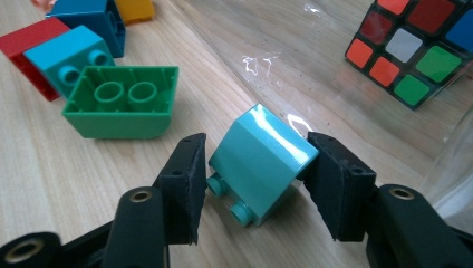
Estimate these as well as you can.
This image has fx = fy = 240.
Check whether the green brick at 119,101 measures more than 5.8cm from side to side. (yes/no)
no
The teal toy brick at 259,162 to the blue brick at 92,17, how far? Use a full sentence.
The vector from the teal toy brick at 259,162 to the blue brick at 92,17 has a length of 13.1cm.
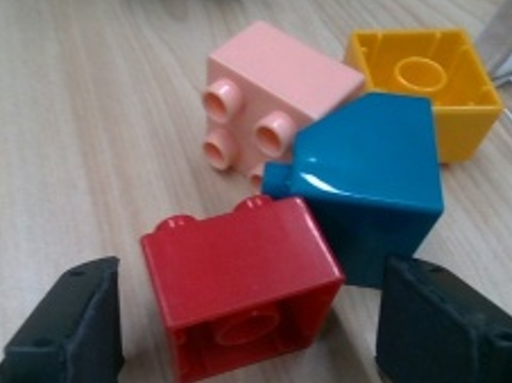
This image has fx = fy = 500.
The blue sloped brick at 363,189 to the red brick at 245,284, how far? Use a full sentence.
The vector from the blue sloped brick at 363,189 to the red brick at 245,284 has a length of 3.1cm.
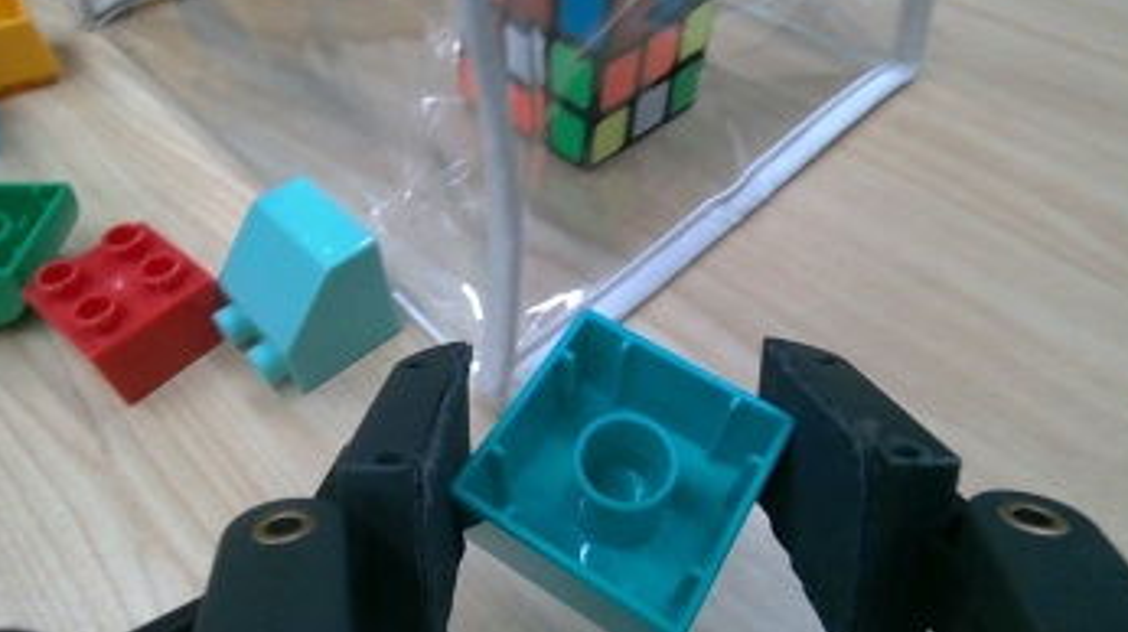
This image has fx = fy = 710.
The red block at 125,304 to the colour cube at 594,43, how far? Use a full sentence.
The vector from the red block at 125,304 to the colour cube has a length of 13.1cm.
